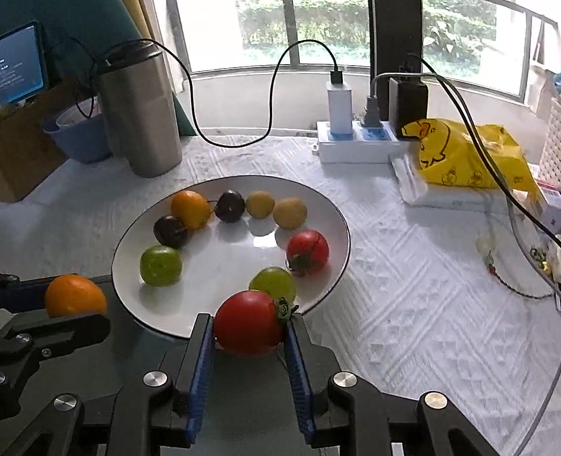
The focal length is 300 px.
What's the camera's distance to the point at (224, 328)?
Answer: 11.0 cm
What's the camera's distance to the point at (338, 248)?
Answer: 20.7 cm
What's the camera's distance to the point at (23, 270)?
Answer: 24.3 cm
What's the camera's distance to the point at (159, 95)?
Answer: 30.8 cm
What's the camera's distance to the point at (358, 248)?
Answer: 24.1 cm
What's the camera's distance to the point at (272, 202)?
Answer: 26.6 cm
